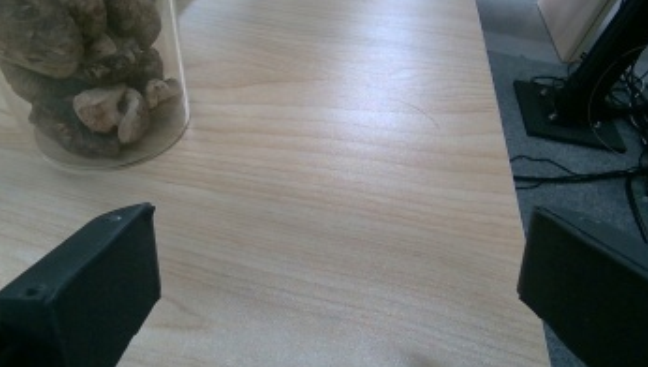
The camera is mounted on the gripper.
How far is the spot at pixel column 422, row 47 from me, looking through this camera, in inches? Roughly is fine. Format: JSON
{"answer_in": 9}
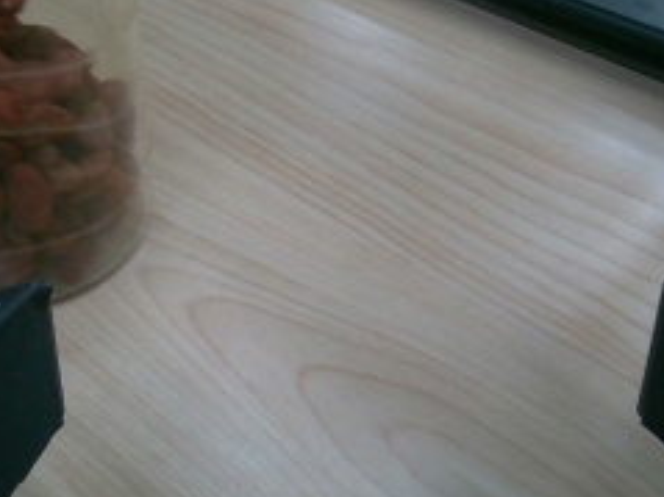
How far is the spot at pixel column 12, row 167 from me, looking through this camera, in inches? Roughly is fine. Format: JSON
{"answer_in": 4}
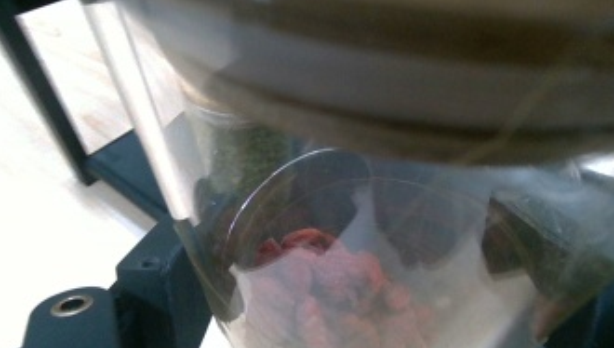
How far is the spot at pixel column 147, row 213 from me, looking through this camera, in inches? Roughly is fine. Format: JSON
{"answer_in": 9}
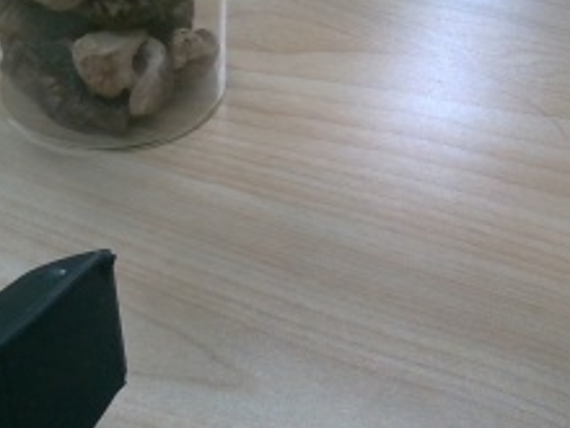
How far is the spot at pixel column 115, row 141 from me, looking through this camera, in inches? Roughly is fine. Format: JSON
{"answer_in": 6}
